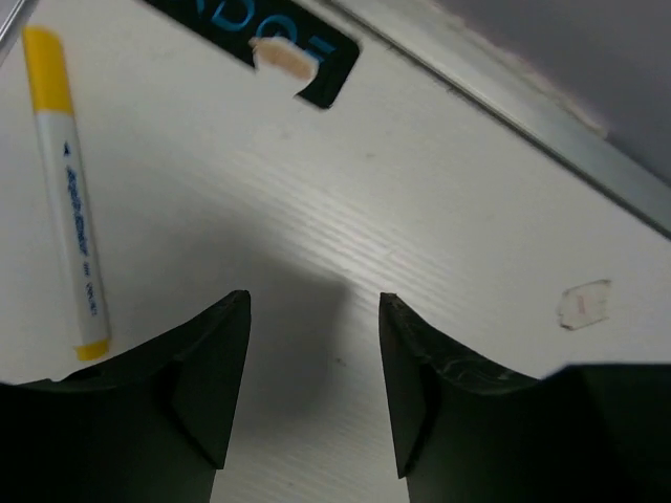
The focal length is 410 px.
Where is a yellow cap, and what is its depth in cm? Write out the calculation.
Position in the image: (45, 60)
Edge pixels: (40, 27), (53, 110)
Span in pixels = sqrt((53 - 40)**2 + (110 - 27)**2) = 84 px
Actual span ~ 3.0 cm
Distance = focal length * actual span / span in pixels = 410 * 3.0 / 84 = 14.6 cm
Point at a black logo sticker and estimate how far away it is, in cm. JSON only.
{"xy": [232, 23], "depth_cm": 16.7}
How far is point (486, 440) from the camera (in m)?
0.05
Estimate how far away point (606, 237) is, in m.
0.20
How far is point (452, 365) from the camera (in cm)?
8.1
